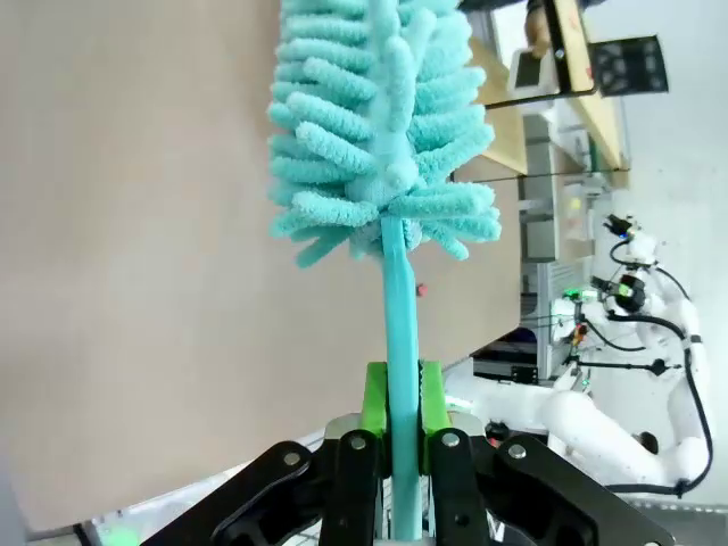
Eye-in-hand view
Give me the direct distance from point [694, 93] to the teal duster at [380, 124]. Measure in centimeters.
=> 384.5
What distance is the teal duster at [380, 124] from the camera at, in centimeters?
=> 12.4
Which is the more distant of point [694, 93] and point [16, 338]?
=> point [694, 93]
does point [658, 228] sit further than 150 cm away from the lens
Yes or no?
=> yes
From the camera, how far is point [349, 168], in centimeters?
=> 12.4
For this image, determine the depth of point [399, 278]. Measure in centimeters.
=> 12.5
Which one's further back, point [644, 105] or point [48, 93]?
=> point [644, 105]
